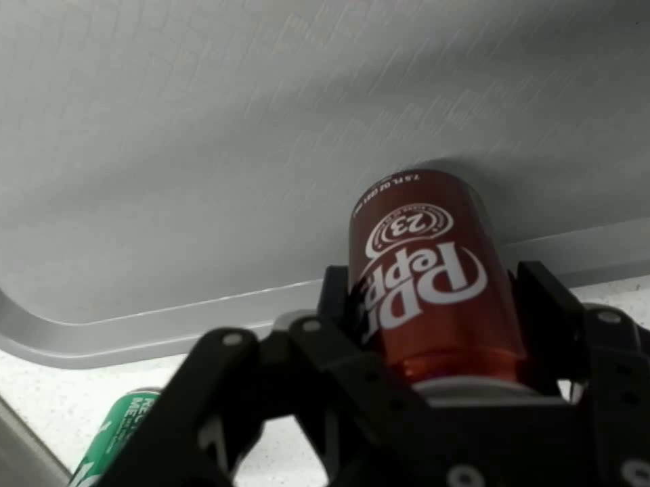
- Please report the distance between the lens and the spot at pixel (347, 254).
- 24.2 centimetres
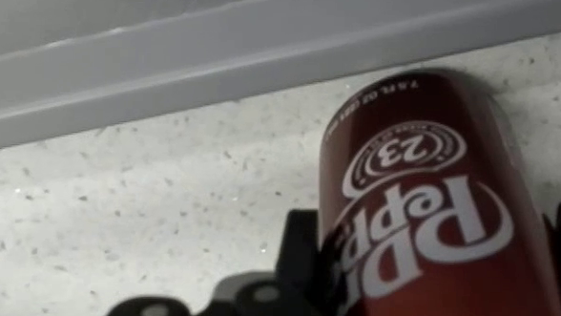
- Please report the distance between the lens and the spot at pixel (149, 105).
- 18.6 centimetres
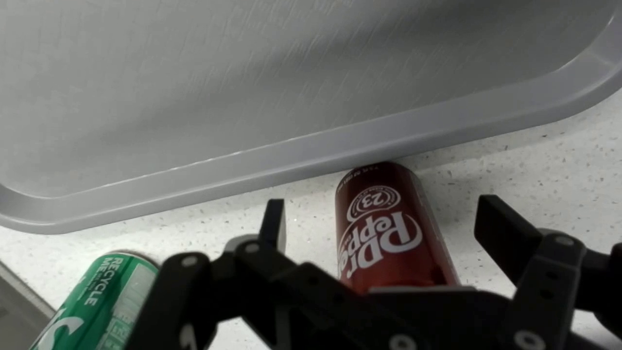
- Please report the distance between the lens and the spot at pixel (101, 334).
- 21.8 centimetres
